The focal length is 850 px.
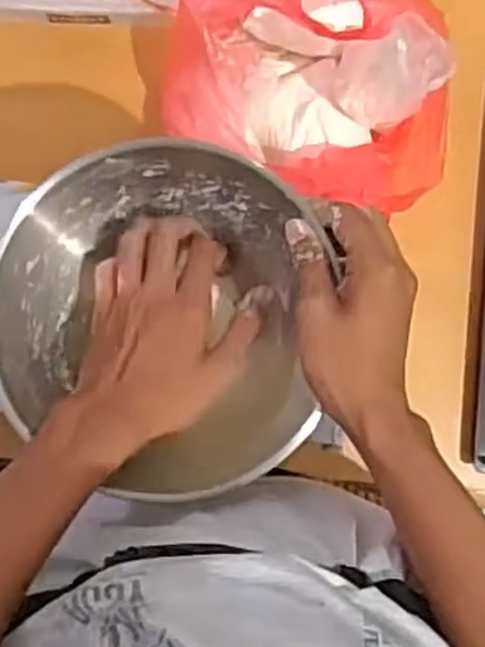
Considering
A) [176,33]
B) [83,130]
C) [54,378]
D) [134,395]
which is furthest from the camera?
[83,130]

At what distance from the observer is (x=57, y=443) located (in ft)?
1.587

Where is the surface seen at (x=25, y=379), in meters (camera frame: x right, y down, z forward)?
(-0.137, 0.035, 0.547)

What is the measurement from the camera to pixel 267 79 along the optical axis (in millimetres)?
707

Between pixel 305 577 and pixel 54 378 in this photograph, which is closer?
pixel 305 577

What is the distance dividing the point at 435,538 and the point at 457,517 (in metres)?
0.016

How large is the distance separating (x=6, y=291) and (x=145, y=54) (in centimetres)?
30.0

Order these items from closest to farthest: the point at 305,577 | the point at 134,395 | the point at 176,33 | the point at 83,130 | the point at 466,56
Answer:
the point at 305,577 → the point at 134,395 → the point at 176,33 → the point at 83,130 → the point at 466,56

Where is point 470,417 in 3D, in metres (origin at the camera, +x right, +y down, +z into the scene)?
(0.204, 0.083, 0.763)

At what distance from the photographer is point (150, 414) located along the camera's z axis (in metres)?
0.510

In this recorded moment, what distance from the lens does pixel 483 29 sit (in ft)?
2.719

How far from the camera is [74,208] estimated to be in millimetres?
555

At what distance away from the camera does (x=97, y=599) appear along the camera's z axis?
40.5 cm

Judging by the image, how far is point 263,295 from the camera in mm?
555

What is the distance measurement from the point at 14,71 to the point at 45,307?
33.5 centimetres

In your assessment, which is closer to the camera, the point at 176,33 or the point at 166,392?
the point at 166,392

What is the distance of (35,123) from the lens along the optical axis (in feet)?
2.391

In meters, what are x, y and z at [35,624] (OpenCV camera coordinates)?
(-0.100, 0.146, 0.426)

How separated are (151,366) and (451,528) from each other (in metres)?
0.198

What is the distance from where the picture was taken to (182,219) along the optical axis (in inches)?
22.48

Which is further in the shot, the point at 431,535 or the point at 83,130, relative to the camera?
the point at 83,130

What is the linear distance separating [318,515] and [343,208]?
0.623ft

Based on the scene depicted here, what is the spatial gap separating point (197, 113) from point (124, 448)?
0.300 metres
